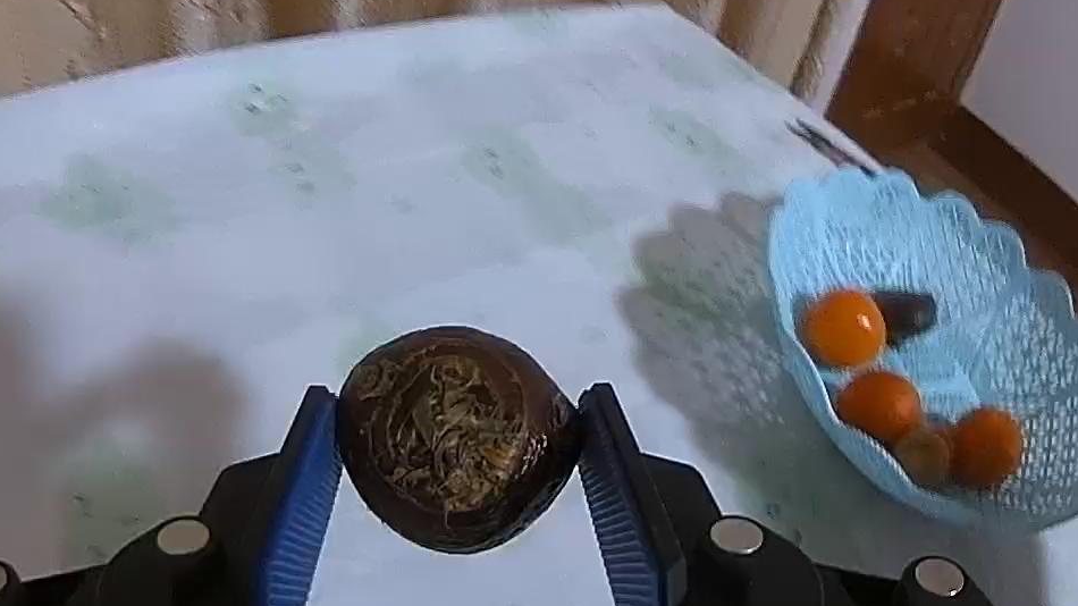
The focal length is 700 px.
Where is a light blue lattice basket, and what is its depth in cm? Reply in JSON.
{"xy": [1011, 344], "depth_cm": 29.3}
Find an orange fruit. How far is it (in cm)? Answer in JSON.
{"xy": [841, 328], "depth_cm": 28.3}
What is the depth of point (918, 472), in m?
0.219
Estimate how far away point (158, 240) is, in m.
0.316
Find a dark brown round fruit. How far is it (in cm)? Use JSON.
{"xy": [456, 436], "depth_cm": 10.9}
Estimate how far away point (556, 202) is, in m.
0.372
